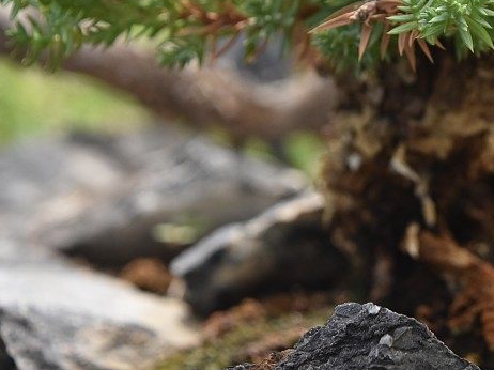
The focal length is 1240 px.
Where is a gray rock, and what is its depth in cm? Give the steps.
Position in the image: (260, 257)
Edges: (172, 287), (326, 233)
Span in the image = sqrt((326 - 172)^2 + (287 - 233)^2) = 163 px
True span: about 3.8 cm
Distance = focal length * true span / span in the image = 1240 * 3.8 / 163 = 28.9 cm
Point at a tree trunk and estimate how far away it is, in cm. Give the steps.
Position in the image: (423, 176)
Edges: (419, 63), (492, 350)
Span in the image = sqrt((492 - 419)^2 + (350 - 63)^2) = 296 px
True span: about 6.0 cm
Distance = focal length * true span / span in the image = 1240 * 6.0 / 296 = 25.1 cm
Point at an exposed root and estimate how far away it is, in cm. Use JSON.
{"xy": [472, 290], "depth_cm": 24.8}
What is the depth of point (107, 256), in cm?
33.2
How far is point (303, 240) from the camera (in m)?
0.29
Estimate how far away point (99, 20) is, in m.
0.23
